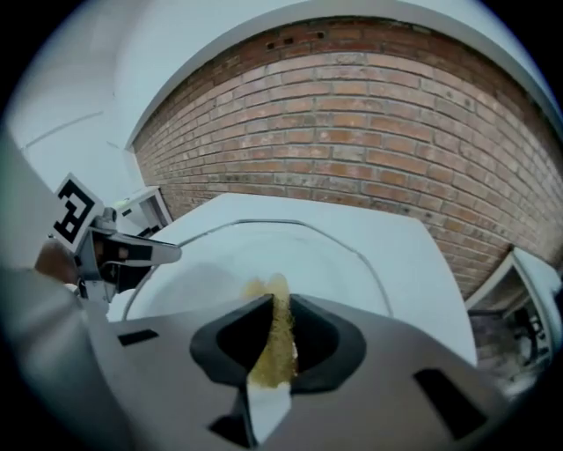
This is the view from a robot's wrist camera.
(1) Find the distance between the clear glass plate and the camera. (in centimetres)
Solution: 23.2 cm
